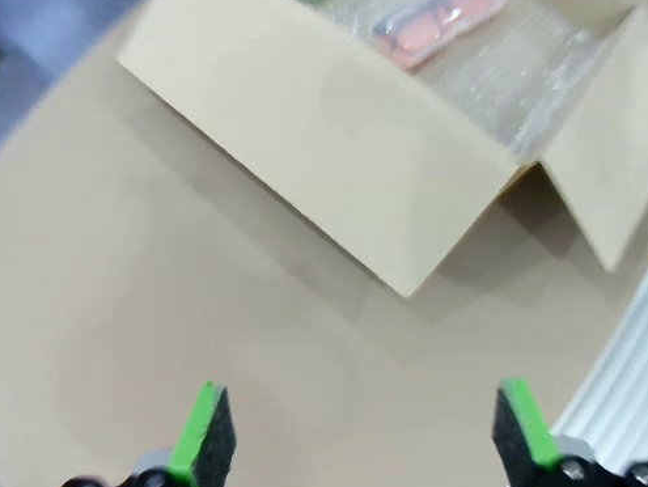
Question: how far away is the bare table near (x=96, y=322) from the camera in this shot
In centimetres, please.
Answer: 38.0 cm

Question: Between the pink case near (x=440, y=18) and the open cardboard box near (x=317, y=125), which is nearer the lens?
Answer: the open cardboard box

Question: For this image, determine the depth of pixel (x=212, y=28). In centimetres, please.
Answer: 36.1 cm

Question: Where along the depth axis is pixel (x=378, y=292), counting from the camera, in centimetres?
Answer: 39.0 cm

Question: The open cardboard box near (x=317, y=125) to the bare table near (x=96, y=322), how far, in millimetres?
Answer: 252 mm

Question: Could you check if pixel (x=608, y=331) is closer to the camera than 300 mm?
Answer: no

